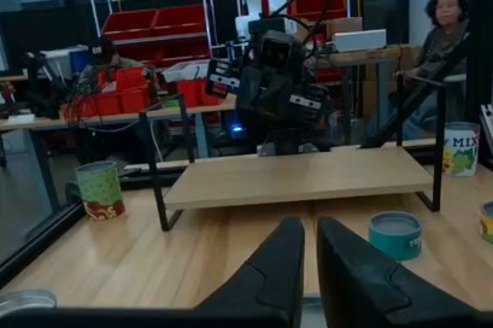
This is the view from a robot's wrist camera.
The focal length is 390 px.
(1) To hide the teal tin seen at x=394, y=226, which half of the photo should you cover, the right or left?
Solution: right
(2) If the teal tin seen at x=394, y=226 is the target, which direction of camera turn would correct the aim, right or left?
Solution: right
